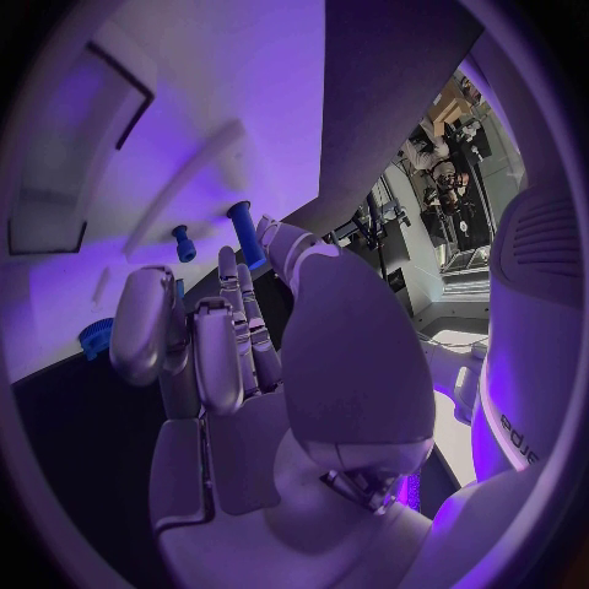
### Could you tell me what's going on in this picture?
A fisheye wrist view shows a robotic hand with jointed fingers near some blue parts on a pale surface, all lit in purple.

### What's the depth to point <178, 231>, in cm?
9.8 centimeters.

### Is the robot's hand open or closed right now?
Partly open, with some fingers bent

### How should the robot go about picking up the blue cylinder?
Grip it gently around its sides between the thumb and fingers, then lift it steadily.

### Which is the more distant of point <325, 156> and point <168, 188>?
Point <325, 156>.

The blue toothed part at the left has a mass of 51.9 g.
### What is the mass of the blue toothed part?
51.9 g

### Say the depth of the peg at <244, 231>. Give it in cm.
12.2 centimeters.

